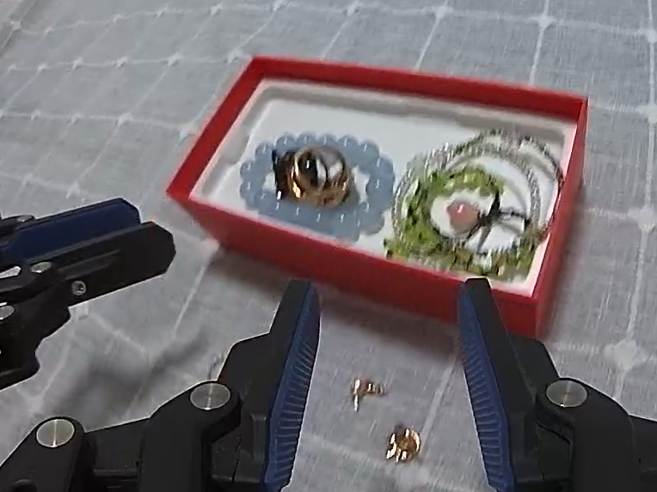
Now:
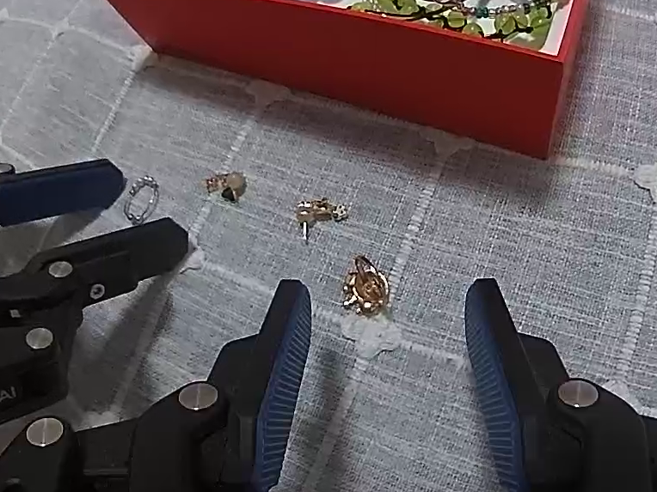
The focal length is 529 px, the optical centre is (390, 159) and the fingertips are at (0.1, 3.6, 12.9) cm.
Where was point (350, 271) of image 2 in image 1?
[391, 432]
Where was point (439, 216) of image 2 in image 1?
[456, 391]
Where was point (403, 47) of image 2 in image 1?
[426, 281]
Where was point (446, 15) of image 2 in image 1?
[457, 250]
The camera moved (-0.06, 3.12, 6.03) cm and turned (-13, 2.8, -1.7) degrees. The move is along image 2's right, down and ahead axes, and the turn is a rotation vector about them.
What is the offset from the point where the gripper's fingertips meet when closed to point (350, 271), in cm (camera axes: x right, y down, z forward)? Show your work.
In image 1: (391, 432)
Lens distortion: too large to triangulate
Estimated depth ≈ 16.0 cm
Right of the camera = (x - centre x) · depth / focal length = (350 - 390) · 16.0 / 529 = -1.2 cm
Down from the camera = (y - centre y) · depth / focal length = (271 - 159) · 16.0 / 529 = 3.4 cm
From the fingertips = (right, down, depth) - fingertips = (-1.2, 3.4, 16.0) - (0.1, 3.6, 12.9) = (-1.3, -0.2, 3.1) cm
Between the fingers? no
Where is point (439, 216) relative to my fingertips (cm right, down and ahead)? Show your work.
In image 1: (456, 391)
Lens distortion: too large to triangulate
Estimated depth ≈ 16.4 cm
Right of the camera = (x - centre x) · depth / focal length = (439 - 390) · 16.4 / 529 = 1.5 cm
Down from the camera = (y - centre y) · depth / focal length = (216 - 159) · 16.4 / 529 = 1.8 cm
From the fingertips = (right, down, depth) - fingertips = (1.5, 1.8, 16.4) - (0.1, 3.6, 12.9) = (1.4, -1.8, 3.5) cm
Between the fingers? no
